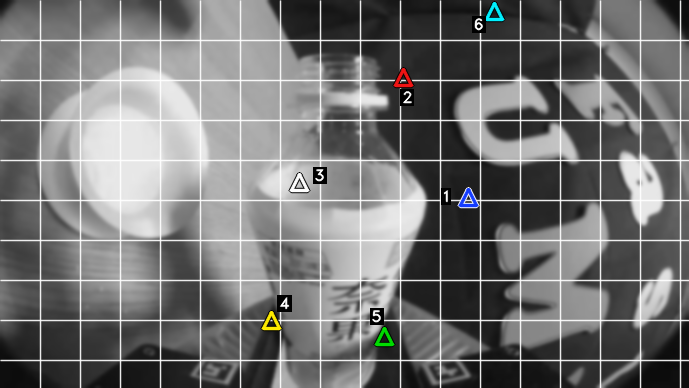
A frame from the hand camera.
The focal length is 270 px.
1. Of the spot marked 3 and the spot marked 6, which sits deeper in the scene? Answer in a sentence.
The spot marked 6 sits farther back.
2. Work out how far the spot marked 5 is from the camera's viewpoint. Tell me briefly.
Estimated at 4 inches.
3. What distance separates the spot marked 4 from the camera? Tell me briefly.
About 4 inches from the camera.
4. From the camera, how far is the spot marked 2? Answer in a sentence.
That's 23 inches.
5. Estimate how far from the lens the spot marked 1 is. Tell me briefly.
Roughly 21 inches from the viewpoint.
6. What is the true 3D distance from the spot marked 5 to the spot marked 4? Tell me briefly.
Approximately 2 inches.
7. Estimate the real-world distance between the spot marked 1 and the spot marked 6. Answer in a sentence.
It comes to 26 inches.
